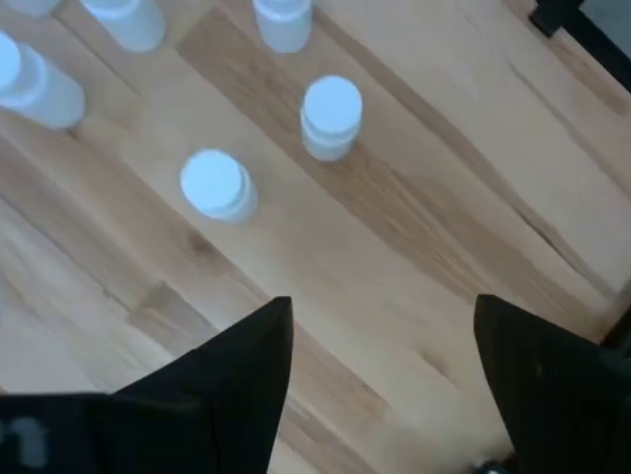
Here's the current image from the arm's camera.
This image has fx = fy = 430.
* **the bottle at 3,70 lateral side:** left
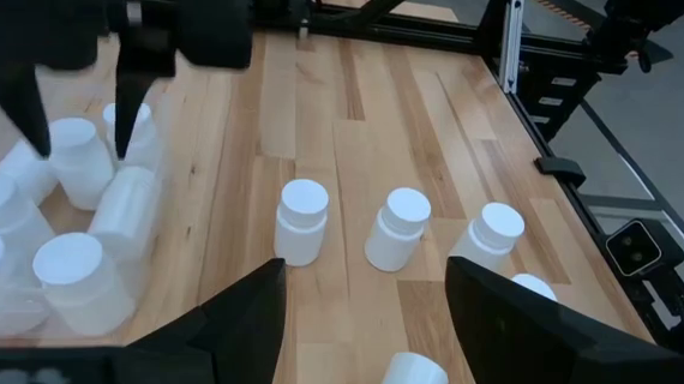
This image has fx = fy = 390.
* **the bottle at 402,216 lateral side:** right
